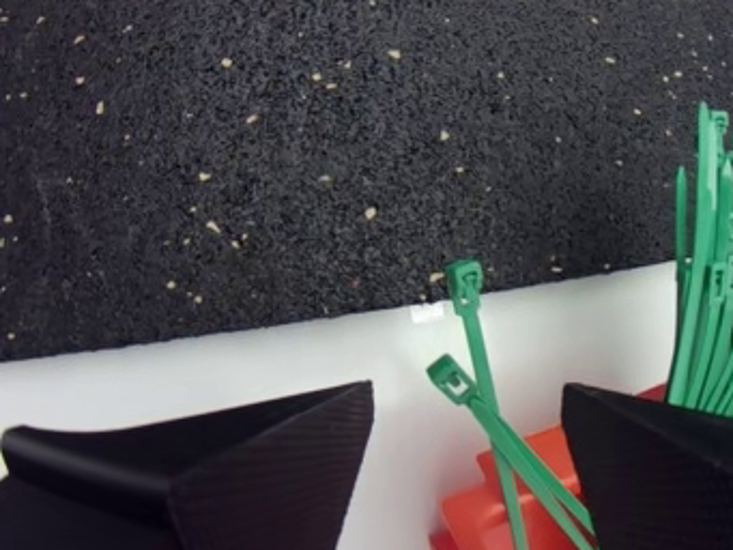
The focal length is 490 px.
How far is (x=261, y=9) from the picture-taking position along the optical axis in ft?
0.626

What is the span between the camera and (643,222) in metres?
0.215

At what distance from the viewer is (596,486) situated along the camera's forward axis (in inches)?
3.38

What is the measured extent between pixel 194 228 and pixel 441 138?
0.359 ft

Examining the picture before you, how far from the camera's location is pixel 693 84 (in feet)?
0.728

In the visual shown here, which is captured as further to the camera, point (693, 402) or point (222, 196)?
point (222, 196)

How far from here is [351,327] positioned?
206mm

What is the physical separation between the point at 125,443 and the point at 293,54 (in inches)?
6.88

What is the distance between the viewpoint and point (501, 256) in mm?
205

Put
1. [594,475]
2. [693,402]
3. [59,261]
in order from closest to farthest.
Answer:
[594,475] → [693,402] → [59,261]

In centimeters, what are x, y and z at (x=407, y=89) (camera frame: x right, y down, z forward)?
(1.5, -8.0, 19.9)

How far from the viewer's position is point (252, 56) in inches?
7.49

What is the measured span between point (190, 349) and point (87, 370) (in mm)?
52

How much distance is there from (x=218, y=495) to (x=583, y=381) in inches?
8.10

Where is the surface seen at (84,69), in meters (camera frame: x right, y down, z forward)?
(-0.132, -0.088, 0.180)

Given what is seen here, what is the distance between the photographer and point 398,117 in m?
0.199

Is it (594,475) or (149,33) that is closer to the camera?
(594,475)

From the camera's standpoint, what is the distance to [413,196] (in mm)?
199

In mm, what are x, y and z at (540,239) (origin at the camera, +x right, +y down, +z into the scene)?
(77, -16, 207)

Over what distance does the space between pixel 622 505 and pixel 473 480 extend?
0.495 feet

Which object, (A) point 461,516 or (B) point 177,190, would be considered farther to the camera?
(B) point 177,190

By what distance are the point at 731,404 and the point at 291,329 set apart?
17.9 cm

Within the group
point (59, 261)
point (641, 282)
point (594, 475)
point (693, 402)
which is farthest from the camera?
point (641, 282)
